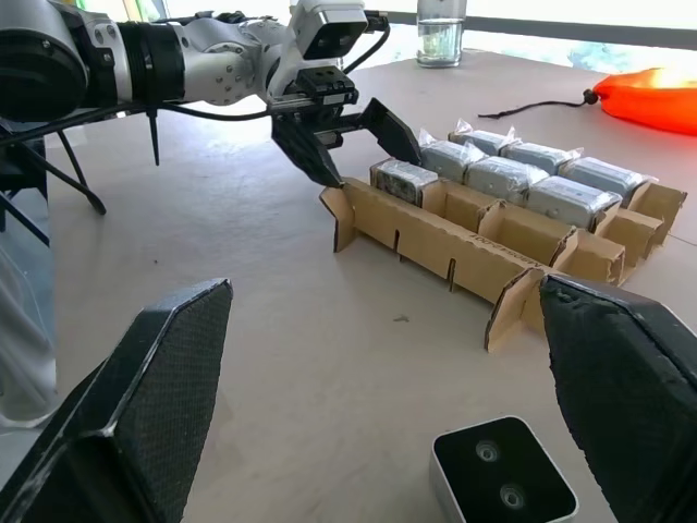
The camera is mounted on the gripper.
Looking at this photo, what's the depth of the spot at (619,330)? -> Its depth is about 2.8 inches.
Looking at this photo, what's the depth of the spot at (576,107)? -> Its depth is about 20.8 inches.
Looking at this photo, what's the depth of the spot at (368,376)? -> Its depth is about 8.8 inches.
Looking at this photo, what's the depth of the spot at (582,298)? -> Its depth is about 3.2 inches.
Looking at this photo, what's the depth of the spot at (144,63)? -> Its depth is about 12.1 inches.
